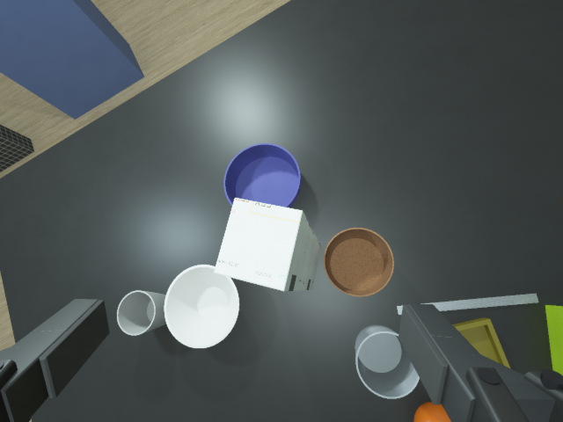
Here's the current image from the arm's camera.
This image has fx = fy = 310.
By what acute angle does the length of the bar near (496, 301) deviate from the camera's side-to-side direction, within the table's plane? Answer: 6 degrees
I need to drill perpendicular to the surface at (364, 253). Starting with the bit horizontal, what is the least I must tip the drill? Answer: 90 degrees
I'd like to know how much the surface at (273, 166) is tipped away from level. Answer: 0 degrees
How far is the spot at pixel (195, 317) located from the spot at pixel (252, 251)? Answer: 12 inches
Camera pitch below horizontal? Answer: 72 degrees
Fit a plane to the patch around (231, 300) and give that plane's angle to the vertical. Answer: 36 degrees
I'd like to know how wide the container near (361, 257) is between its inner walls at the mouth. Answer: 4 inches
